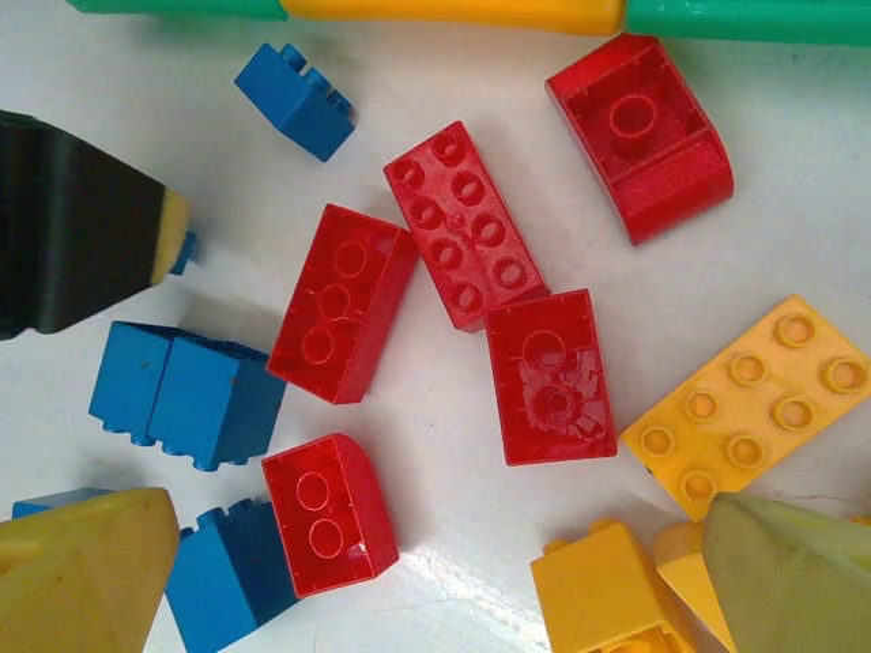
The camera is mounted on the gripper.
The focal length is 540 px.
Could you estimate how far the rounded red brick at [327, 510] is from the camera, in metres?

0.180 m

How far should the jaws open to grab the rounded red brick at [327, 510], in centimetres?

3.7 cm

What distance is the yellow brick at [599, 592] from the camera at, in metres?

0.145 m

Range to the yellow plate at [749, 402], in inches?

5.9 in

